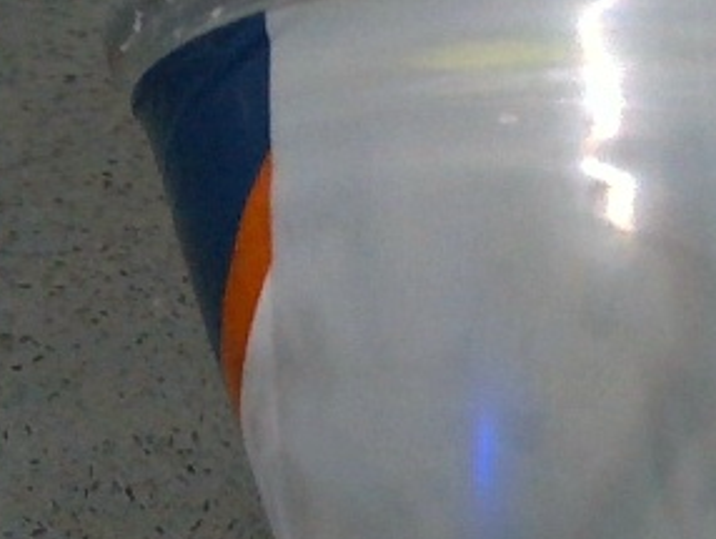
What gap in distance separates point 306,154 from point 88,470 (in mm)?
177

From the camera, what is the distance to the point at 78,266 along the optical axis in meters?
0.238

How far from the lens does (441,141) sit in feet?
0.208

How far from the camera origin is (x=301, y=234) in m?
0.068

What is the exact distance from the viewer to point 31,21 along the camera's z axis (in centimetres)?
24.5

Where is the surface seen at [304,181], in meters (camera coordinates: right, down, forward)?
(-0.004, -0.006, 0.068)

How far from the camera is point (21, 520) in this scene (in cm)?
21.3

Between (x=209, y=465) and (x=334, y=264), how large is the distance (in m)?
0.194

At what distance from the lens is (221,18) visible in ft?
0.237

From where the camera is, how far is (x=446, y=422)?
0.061 meters

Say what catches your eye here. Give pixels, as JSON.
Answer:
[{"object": "tennis can", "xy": [607, 450]}]

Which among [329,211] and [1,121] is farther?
[1,121]

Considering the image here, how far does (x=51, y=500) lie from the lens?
219 millimetres

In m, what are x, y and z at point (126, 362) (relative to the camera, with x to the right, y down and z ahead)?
(-0.055, 0.022, 0.240)
